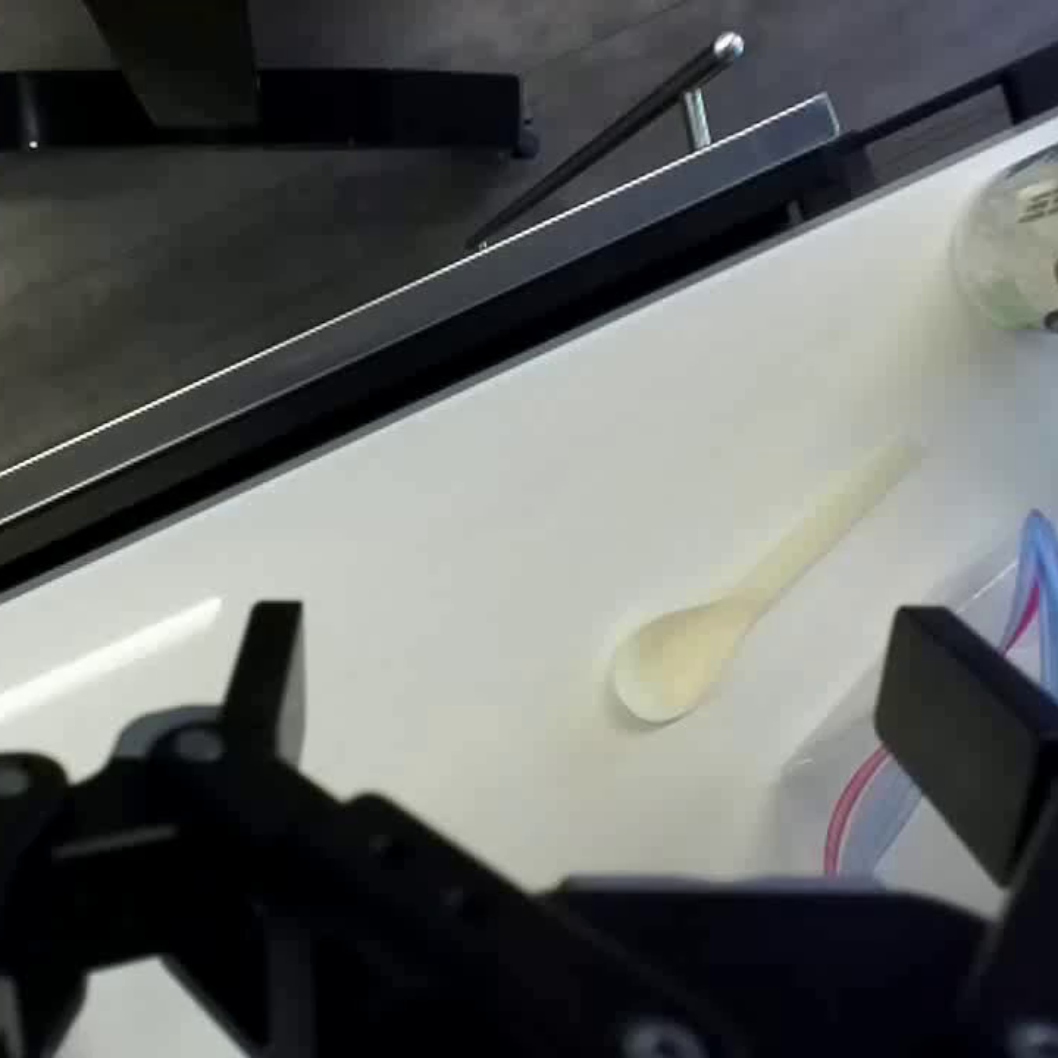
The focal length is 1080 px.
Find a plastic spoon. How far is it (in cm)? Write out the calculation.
Pixel: (670, 656)
Edges: (626, 707), (888, 445)
Size in the image = √((888 − 626)² + (707 − 445)²) = 371 px
Physical size ≈ 13.5 cm
Distance = focal length × physical size / size in the image = 1080 × 13.5 / 371 = 39.3 cm
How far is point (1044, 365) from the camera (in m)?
0.395
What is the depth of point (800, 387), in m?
0.388
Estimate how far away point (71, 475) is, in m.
0.412
